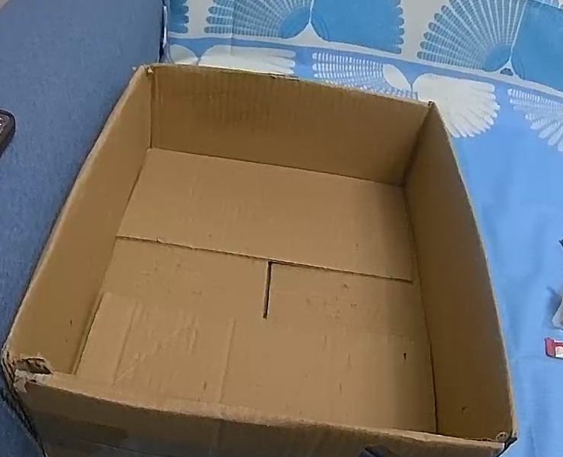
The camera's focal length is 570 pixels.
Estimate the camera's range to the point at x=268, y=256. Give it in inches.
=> 19.3
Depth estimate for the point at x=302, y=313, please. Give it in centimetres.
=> 45.0
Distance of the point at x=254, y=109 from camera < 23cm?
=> No
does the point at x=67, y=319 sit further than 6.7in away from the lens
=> Yes
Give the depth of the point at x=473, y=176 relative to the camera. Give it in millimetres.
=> 666
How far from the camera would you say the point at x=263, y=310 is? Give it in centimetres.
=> 44.8
